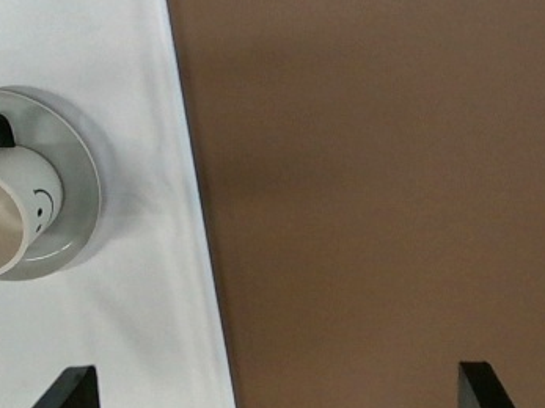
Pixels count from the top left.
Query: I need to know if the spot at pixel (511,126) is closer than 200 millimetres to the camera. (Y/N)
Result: N
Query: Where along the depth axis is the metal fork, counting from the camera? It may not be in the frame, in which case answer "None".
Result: None
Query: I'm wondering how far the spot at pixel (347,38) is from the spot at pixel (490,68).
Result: 128 millimetres
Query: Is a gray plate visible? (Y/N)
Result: Y
